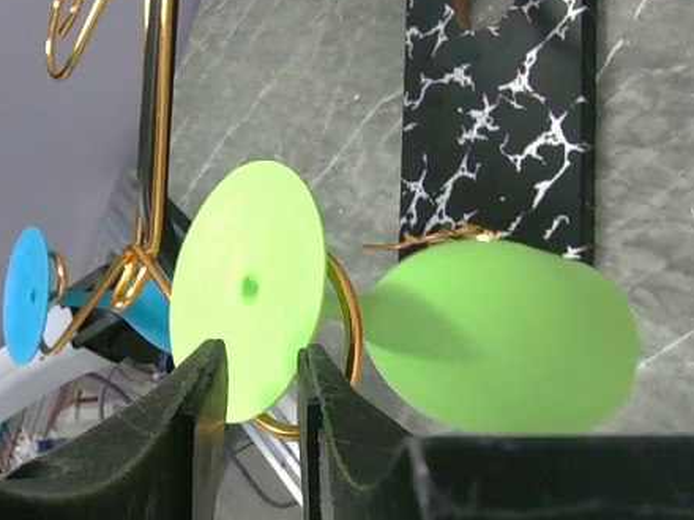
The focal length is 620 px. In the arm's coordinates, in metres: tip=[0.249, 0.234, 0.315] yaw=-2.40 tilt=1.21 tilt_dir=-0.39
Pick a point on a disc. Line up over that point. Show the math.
Disc: at (27, 279)
Where the gripper would land: (677, 353)
Offset right in the picture ~ -0.232 m
Offset up in the picture ~ 0.039 m
Picture right, in the arm's axes = (cos(yaw), sin(yaw)) = (cos(-2.40), sin(-2.40)) = (-0.737, -0.675)
Picture up, in the arm's axes = (-sin(yaw), cos(yaw)) = (0.675, -0.737)
Move = offset right * picture right + offset up * picture up = -0.232 * (-0.737, -0.675) + 0.039 * (0.675, -0.737) = (0.197, 0.128) m
Goal = tip + move = (0.249, 0.234) + (0.197, 0.128) = (0.446, 0.362) m
Length of the move = sqrt(0.197**2 + 0.128**2) = 0.235 m
Lined up to begin with (within 0.02 m)? 0.235 >= 0.02, so no
